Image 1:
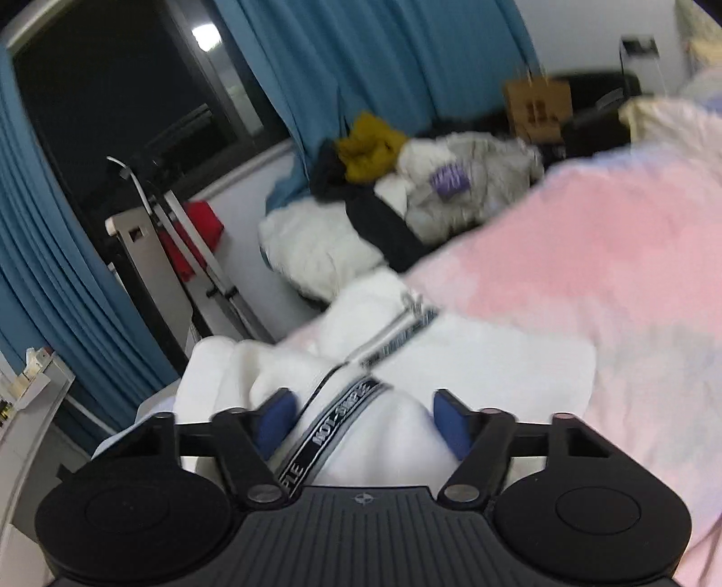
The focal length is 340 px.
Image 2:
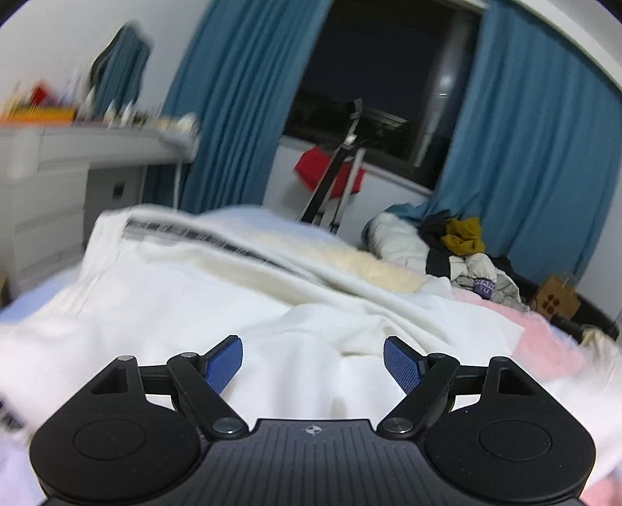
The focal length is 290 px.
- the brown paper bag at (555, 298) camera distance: 130.6 cm
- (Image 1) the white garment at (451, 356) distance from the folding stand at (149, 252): 76.8 cm
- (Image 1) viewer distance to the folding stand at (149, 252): 70.7 cm
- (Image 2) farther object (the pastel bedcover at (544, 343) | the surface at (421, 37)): the surface at (421, 37)
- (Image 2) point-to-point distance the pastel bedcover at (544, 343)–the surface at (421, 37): 190.3 cm
